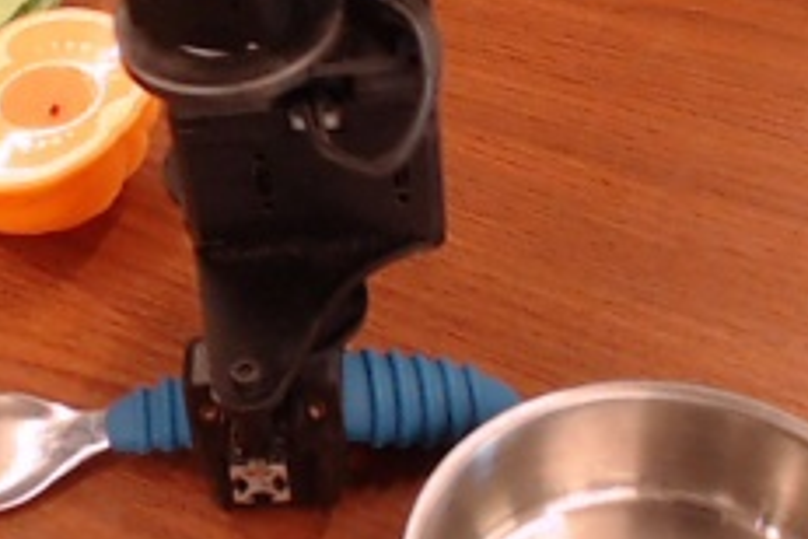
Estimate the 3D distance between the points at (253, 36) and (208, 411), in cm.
7.5
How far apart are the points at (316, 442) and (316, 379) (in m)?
0.016
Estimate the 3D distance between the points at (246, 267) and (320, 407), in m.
0.029
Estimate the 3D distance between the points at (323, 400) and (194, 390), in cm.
2.4
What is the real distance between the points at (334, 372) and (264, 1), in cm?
7.6
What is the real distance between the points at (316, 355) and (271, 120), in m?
0.048
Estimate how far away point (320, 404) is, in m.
0.387
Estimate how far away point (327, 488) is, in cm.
41.0
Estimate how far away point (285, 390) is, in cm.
38.5
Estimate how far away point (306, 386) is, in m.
0.384
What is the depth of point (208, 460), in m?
0.401
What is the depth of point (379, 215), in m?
0.382
